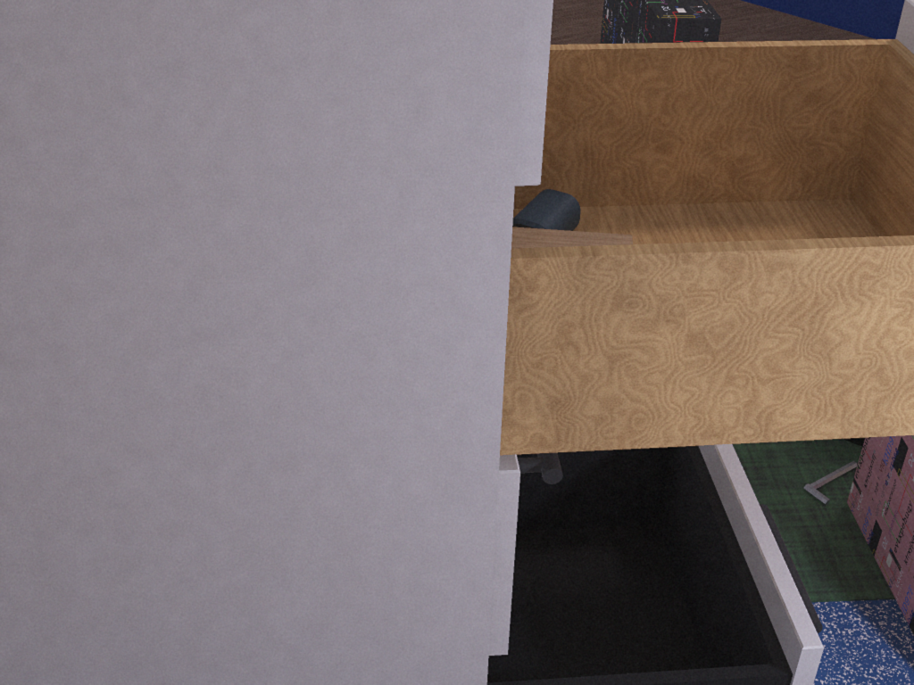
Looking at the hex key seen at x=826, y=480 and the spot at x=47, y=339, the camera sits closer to the spot at x=47, y=339.
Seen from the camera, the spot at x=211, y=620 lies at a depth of 55.6cm.
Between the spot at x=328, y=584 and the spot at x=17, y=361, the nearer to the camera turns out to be the spot at x=17, y=361.
